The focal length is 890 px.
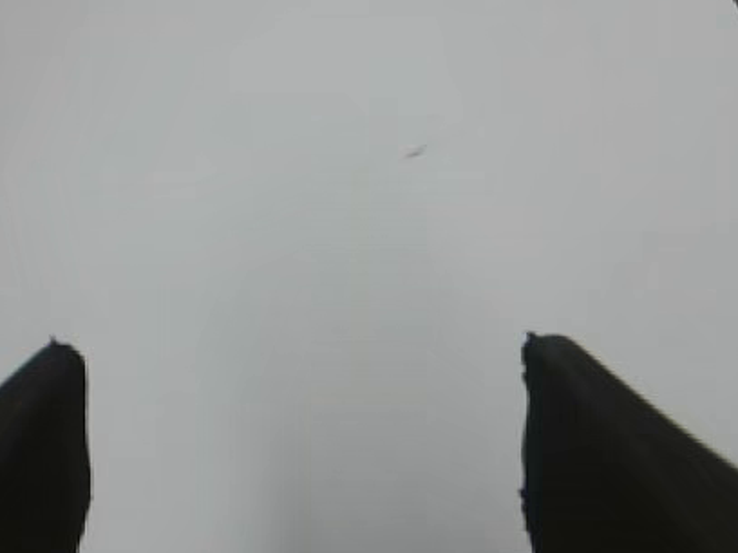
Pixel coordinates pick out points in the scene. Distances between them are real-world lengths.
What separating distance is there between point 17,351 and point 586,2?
32.0cm

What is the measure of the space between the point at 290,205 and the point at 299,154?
0.091 feet

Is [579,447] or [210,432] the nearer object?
[579,447]

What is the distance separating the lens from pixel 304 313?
365 millimetres

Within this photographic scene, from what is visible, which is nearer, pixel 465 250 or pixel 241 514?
pixel 241 514

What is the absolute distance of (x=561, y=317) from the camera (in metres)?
0.367

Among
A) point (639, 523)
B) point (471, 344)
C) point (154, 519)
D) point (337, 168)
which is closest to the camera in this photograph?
point (639, 523)

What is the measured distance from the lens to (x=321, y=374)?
0.352m

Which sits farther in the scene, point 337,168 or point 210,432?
point 337,168

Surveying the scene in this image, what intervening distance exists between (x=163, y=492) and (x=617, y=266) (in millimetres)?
204

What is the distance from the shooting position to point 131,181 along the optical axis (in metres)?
0.395

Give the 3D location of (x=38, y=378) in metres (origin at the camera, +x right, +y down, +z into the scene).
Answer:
(-0.040, 0.012, 0.105)

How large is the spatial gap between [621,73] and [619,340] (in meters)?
0.142

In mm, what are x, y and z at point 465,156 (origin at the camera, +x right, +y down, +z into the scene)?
(44, -55, 405)

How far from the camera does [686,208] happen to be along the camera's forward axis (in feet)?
1.291

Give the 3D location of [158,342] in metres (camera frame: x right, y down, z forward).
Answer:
(-0.085, 0.027, 0.357)

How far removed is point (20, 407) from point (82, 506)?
0.023 meters

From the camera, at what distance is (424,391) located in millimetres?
350

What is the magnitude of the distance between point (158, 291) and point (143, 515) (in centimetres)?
9.2

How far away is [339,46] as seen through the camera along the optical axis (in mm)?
437

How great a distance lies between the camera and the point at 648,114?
41.8 cm

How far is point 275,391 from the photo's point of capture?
348mm

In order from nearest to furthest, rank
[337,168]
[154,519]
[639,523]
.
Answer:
[639,523] < [154,519] < [337,168]
